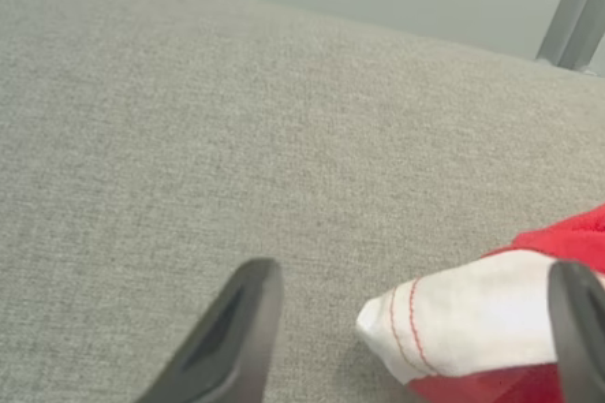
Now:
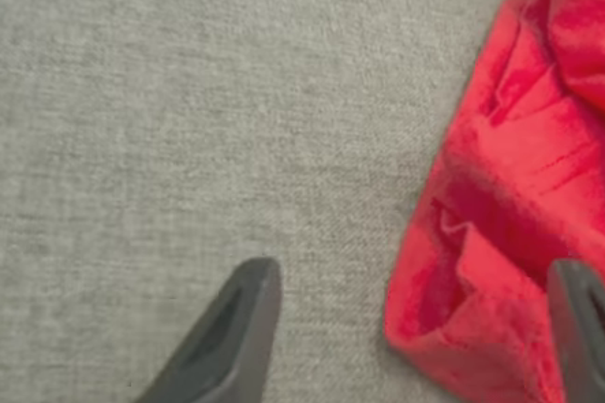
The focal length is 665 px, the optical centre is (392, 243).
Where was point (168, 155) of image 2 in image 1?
[422, 109]
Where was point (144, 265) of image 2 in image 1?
[421, 134]
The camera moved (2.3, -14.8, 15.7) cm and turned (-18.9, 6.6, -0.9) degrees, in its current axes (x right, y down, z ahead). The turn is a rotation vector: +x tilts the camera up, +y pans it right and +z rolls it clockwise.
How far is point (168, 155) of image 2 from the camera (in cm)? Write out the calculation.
In image 1: (422, 109)
Lens distortion: small
Without the rotation = (422, 109) rotated by (18.9, -6.6, 0.9) degrees = (348, -146)
Shift in y = -146 - 155 = -301 px
Pixels from centre = -146 - 243 = -389 px
Depth = (focal length * move down - pixels from centre * move ahead) / shift = (665 * (-14.8) - (-389) * 15.7) / (-301) = (-9842 - (-6107.3)) / (-301) = -3734.7 / (-301) = 12.4 cm
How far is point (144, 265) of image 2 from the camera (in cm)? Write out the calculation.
In image 1: (421, 134)
Lens distortion: small
Without the rotation = (421, 134) rotated by (18.9, -6.6, 0.9) degrees = (346, -114)
Shift in y = -114 - 265 = -379 px
Pixels from centre = -114 - 243 = -357 px
Depth = (focal length * move down - pixels from centre * move ahead) / shift = (665 * (-14.8) - (-357) * 15.7) / (-379) = (-9842 - (-5604.9)) / (-379) = -4237.1 / (-379) = 11.2 cm
